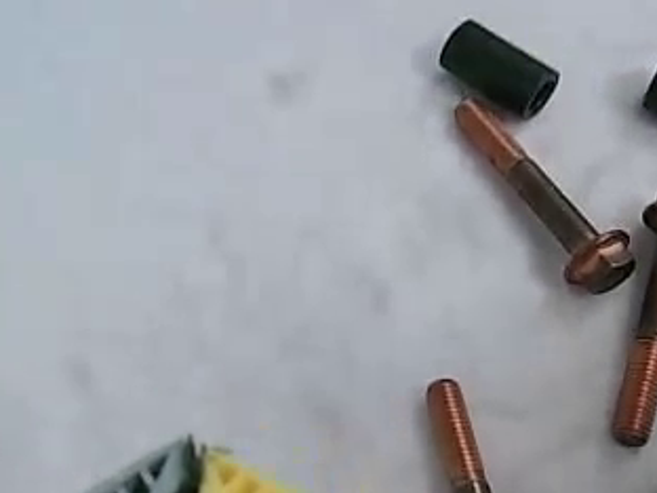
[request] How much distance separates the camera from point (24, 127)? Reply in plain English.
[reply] Its depth is about 31.2 cm.
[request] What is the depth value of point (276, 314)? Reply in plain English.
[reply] Approximately 27.1 cm.
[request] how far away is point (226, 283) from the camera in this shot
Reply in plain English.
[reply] Somewhere near 27.7 cm.
